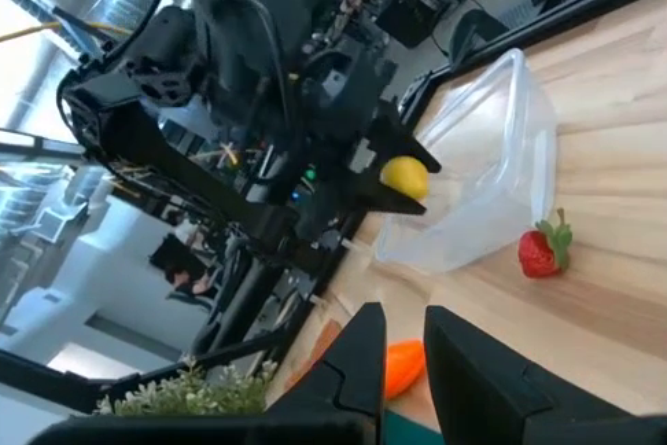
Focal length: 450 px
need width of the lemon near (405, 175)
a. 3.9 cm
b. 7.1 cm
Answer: a. 3.9 cm
